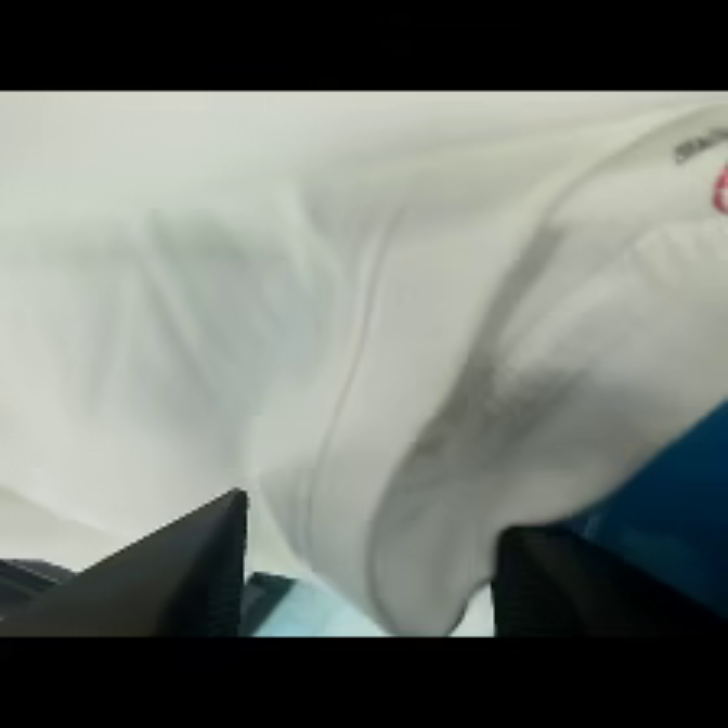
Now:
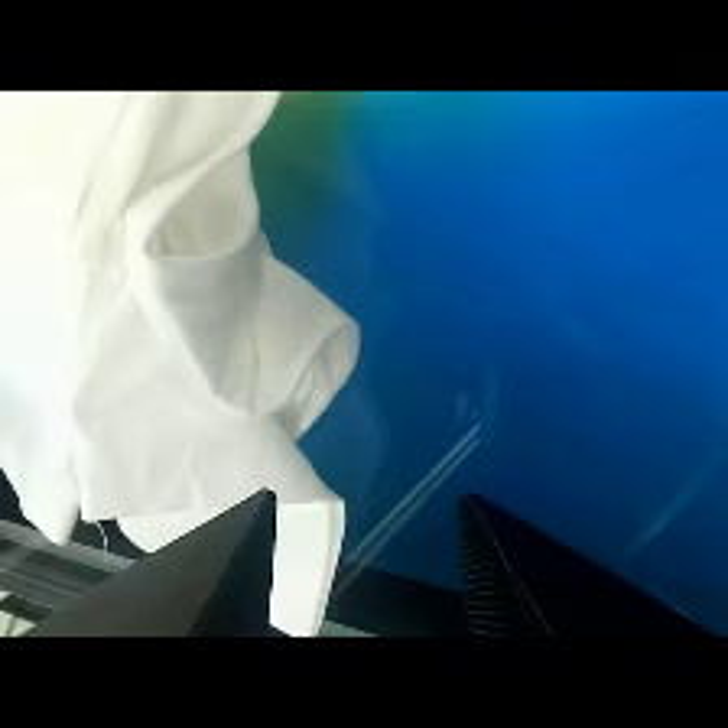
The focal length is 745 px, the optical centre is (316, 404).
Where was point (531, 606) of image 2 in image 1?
on the gripper
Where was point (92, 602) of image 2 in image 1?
on the gripper
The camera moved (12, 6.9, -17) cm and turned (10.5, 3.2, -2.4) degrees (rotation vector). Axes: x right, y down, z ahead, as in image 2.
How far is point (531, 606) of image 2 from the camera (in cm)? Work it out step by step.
Match in image 1: it moves with the camera, so can't triangulate
Depth ~ 12.3 cm
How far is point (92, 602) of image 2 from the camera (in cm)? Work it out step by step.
Match in image 1: it moves with the camera, so can't triangulate
Depth ~ 11.1 cm
